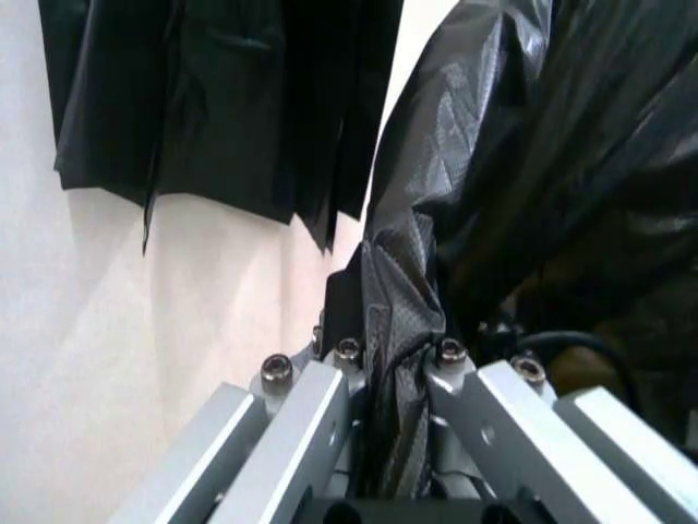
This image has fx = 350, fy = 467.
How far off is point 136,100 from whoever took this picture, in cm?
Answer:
That's 28.5cm.
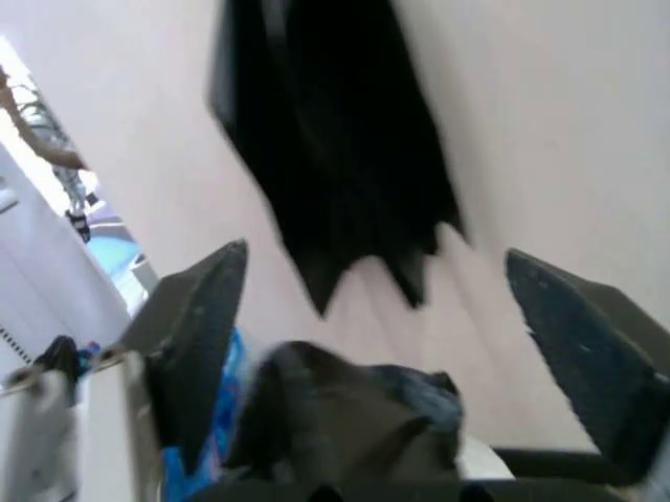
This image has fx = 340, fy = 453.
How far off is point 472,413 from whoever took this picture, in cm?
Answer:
That's 58.3cm.
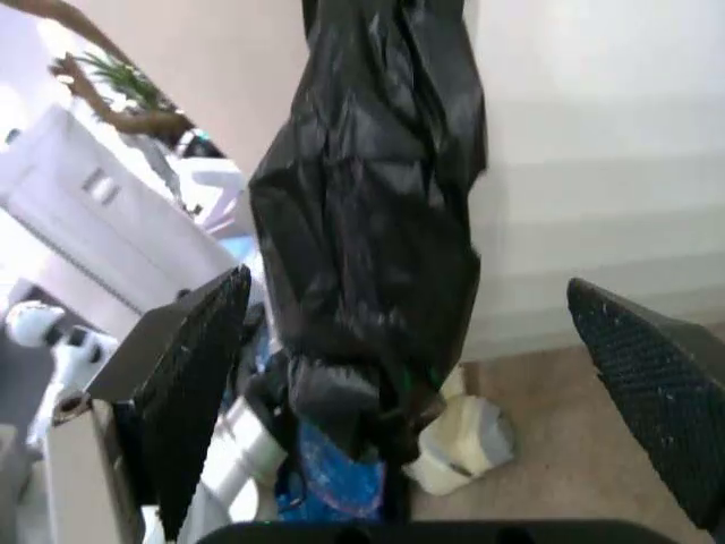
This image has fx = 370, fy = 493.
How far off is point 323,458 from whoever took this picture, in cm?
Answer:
That's 66.3cm.
